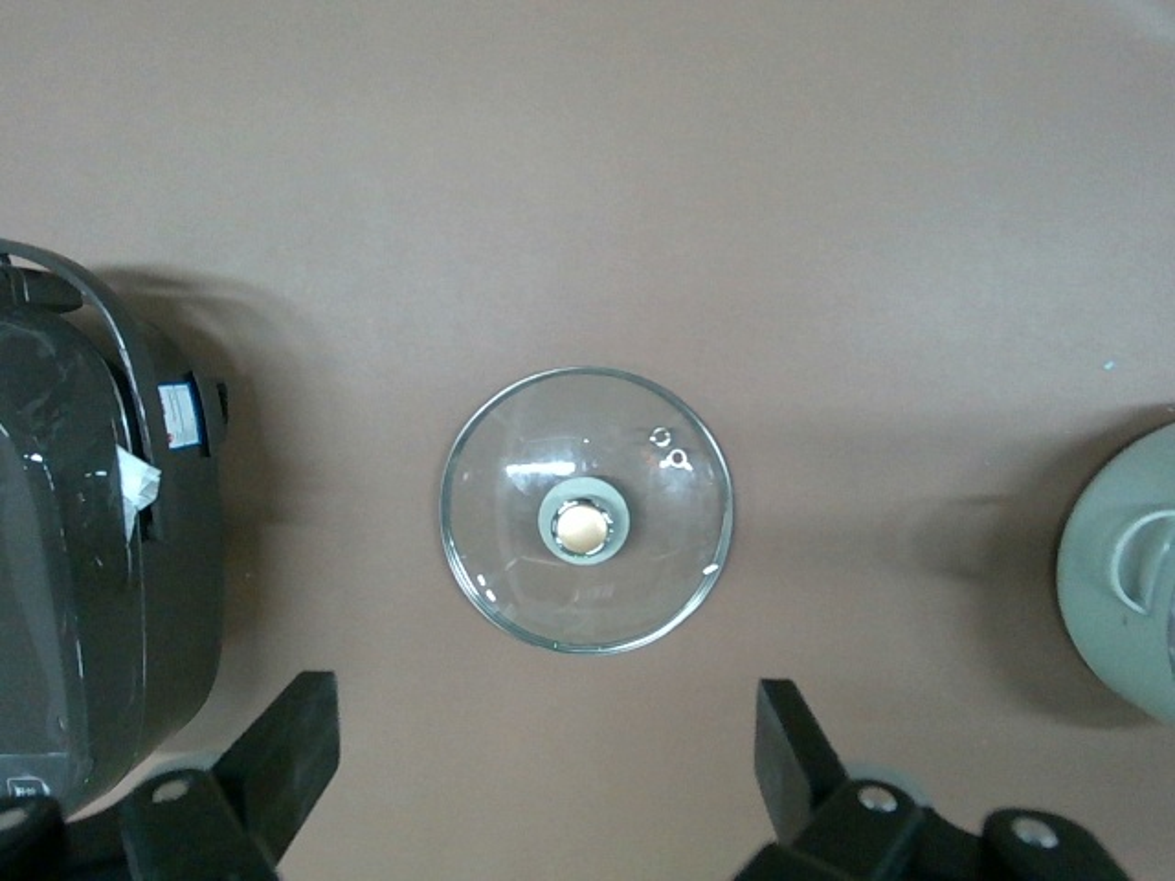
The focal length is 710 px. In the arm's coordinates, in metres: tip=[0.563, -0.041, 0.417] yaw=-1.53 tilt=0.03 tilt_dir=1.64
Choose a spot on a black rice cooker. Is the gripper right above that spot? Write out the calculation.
Black rice cooker: pixel (83, 551)
Where the gripper would land: (598, 481)
Offset right in the image ≈ -0.307 m
Offset up in the image ≈ -0.016 m
Image right, in the arm's axes = (cos(yaw), sin(yaw)) = (cos(-1.53), sin(-1.53)) = (0.041, -0.999)
Image up, in the arm's axes = (-sin(yaw), cos(yaw)) = (0.999, 0.041)
Move = offset right × image right + offset up × image up = -0.307 × (0.041, -0.999) + (-0.016) × (0.999, 0.041) = (-0.029, 0.306) m
Goal = tip + move = (0.563, -0.041) + (-0.029, 0.306) = (0.534, 0.265) m
Distance to move = √((-0.029)² + 0.306²) = 0.307 m
Lined up (within 0.02 m)? 0.307 ≥ 0.02, so no
